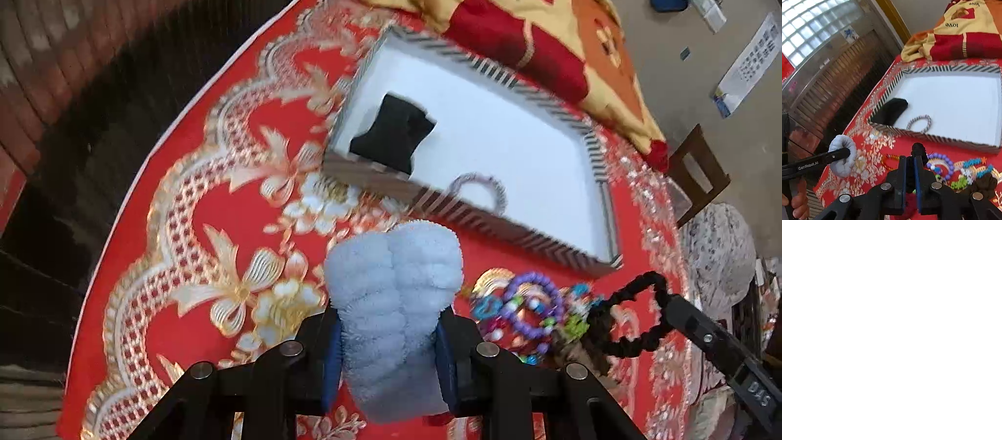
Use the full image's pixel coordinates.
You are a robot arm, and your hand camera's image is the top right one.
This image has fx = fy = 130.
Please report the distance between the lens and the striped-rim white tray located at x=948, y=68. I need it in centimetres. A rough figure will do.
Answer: 35
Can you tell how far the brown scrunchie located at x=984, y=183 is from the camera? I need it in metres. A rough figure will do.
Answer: 0.14
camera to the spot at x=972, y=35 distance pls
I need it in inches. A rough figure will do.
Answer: 14
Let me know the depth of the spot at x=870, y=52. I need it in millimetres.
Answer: 675
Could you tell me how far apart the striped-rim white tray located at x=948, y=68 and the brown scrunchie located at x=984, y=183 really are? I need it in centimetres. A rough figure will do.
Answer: 32
